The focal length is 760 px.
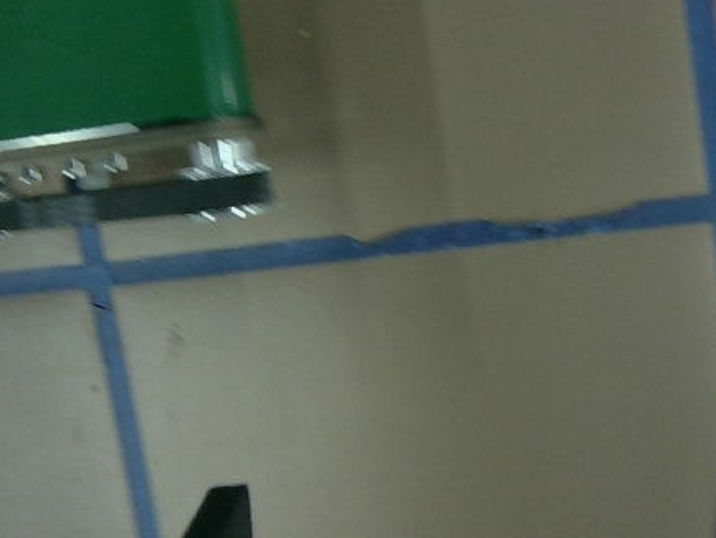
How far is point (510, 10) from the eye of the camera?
0.870 ft

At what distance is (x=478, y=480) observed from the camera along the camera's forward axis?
11.91 inches

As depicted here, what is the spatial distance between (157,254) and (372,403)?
10.5 cm

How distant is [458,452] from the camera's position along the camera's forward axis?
30.2cm

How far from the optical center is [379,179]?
0.947ft

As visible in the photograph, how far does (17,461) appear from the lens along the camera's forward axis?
35.0cm

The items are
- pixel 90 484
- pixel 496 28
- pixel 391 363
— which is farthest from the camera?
pixel 90 484

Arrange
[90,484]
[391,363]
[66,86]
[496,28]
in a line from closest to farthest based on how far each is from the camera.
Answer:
1. [66,86]
2. [496,28]
3. [391,363]
4. [90,484]

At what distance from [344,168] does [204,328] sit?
0.288 ft

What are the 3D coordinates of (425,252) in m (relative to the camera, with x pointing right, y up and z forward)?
(0.026, 0.006, 0.290)

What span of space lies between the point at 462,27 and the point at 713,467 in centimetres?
18.8

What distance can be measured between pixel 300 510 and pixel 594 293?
14.9 cm

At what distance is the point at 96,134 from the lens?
0.238m

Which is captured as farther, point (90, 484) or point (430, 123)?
point (90, 484)

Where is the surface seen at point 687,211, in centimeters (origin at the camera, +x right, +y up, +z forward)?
(11.8, 2.1, 26.5)

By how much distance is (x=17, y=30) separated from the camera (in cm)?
23.5

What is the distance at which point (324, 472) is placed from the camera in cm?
31.7

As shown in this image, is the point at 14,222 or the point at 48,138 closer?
the point at 48,138

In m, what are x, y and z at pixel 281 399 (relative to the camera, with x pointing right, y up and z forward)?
(-0.030, -0.052, 0.315)

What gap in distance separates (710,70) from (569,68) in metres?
0.049

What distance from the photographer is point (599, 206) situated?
0.272 metres

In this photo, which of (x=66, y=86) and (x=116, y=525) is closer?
(x=66, y=86)

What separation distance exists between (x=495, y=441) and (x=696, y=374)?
0.262 feet
